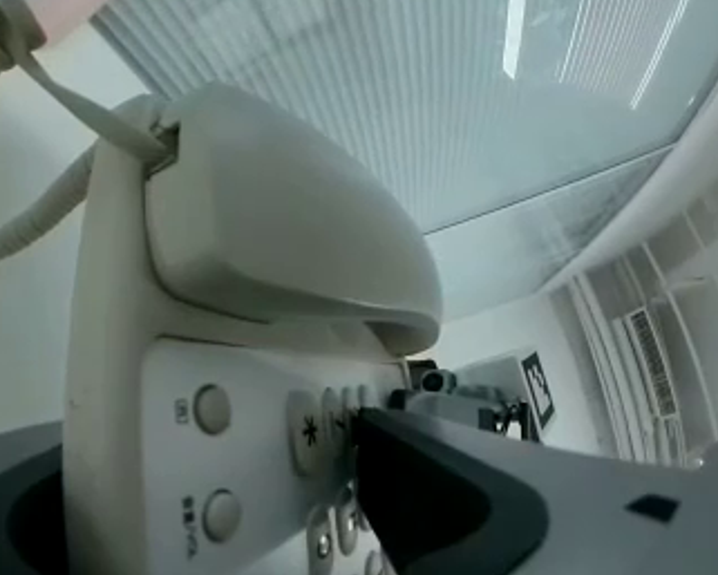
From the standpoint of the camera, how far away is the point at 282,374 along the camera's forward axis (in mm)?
75

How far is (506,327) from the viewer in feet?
10.650

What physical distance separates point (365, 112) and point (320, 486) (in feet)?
2.082

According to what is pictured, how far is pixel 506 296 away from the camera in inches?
111.64

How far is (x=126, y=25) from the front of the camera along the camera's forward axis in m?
0.280

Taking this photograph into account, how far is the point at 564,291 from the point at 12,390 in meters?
3.980

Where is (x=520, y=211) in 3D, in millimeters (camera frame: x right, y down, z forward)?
(596, -264, 1234)

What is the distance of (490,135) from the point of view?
78.0 centimetres

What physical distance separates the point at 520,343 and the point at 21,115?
359.5 cm

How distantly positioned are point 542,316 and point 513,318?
32.0 centimetres

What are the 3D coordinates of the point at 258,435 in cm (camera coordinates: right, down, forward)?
(-1.9, 3.1, 6.4)

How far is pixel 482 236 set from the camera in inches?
53.17

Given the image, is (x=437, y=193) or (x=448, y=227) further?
(x=448, y=227)

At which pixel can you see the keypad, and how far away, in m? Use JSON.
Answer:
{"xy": [320, 475], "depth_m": 0.083}

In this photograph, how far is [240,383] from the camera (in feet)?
0.205

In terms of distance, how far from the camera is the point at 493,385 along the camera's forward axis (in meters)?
0.255

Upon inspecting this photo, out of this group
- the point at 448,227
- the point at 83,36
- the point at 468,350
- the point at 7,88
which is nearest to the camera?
the point at 7,88

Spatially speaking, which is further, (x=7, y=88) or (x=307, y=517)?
(x=7, y=88)
